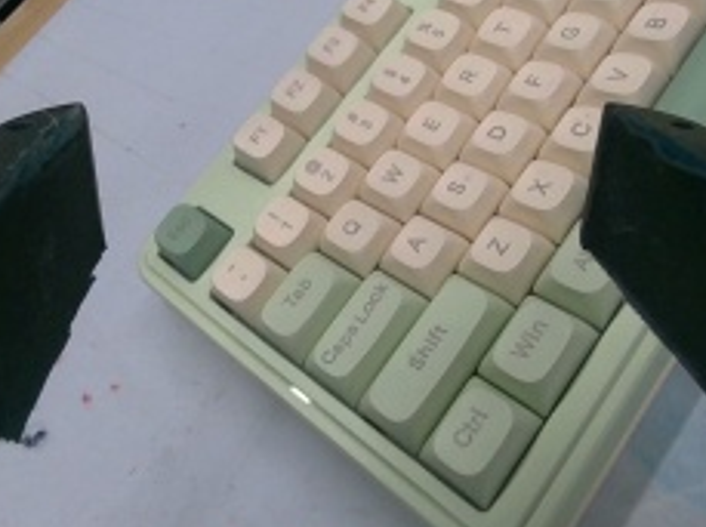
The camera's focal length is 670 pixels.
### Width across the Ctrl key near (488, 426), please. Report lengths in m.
0.017 metres

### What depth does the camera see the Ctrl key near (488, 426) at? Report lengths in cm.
14.2 centimetres

